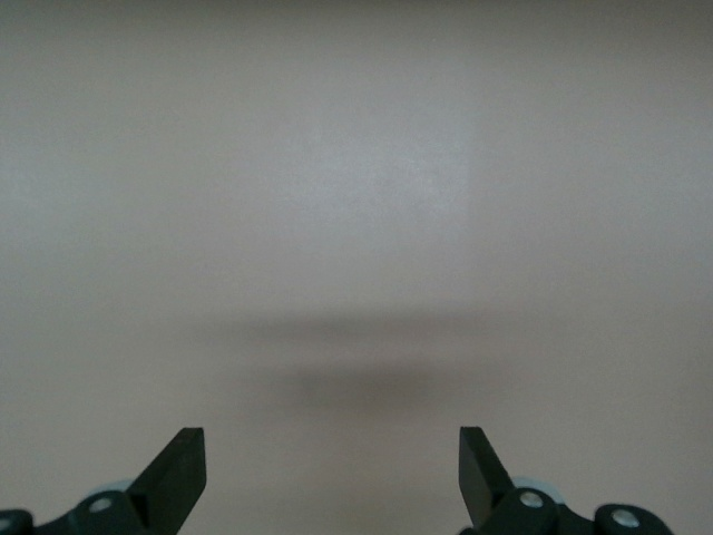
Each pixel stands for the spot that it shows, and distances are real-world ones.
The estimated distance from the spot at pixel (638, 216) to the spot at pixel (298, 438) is 49.1 cm.
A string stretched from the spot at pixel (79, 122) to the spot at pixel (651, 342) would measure 73.7 cm.
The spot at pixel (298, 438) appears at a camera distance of 53.9 cm.
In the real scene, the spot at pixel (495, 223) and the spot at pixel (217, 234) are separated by 33.2 cm, point to point.
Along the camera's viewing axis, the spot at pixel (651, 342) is 51.8 cm out.
